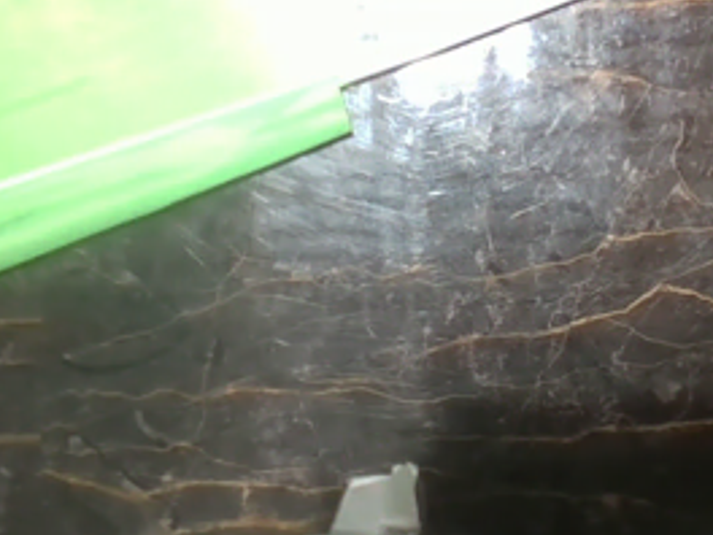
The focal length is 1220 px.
(1) What is the distance between the camera and the surface at [9, 522], in mm?
Solution: 443
(2) Please tell me the depth of the surface at [692, 393] as seen from the camera. I need it in mm.
Solution: 422
(3) What distance is the surface at [287, 220] from the camera at, in mm?
Solution: 428
(4) What's the z-distance of the surface at [671, 417] from the camera, in mm?
Solution: 423
(5) Give me the depth of the surface at [217, 247]. I need it in mm.
Solution: 430
